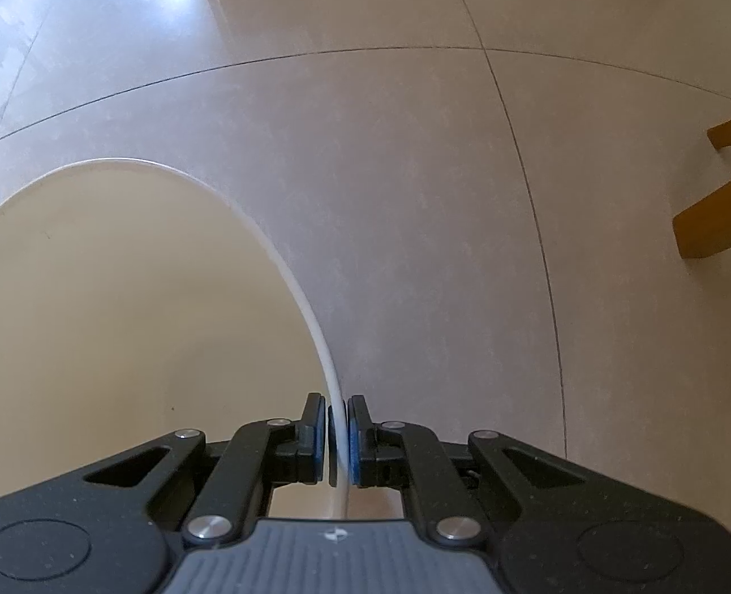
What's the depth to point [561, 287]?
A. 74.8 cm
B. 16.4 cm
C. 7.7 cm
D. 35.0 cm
D
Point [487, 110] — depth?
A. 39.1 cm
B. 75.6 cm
A
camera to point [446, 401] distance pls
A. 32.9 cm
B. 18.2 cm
A
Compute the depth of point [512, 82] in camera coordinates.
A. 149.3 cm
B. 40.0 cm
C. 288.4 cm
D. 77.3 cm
B
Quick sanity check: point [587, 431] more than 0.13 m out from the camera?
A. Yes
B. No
A
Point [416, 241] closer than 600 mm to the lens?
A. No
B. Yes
B
